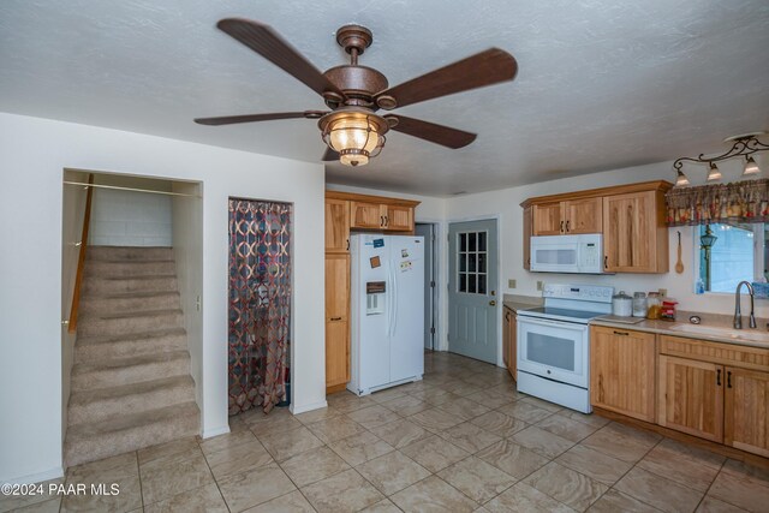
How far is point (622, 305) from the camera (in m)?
3.711
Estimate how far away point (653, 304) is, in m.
3.580
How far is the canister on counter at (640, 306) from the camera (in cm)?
365.4
